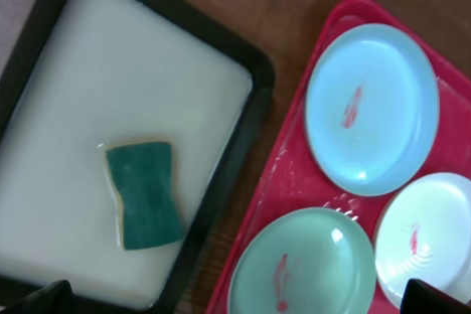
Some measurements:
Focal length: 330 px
the sponge seen at 137,161 lateral side vs the fingertips	Left
forward reach from fingertips to the sponge seen at 137,161	7.5 inches
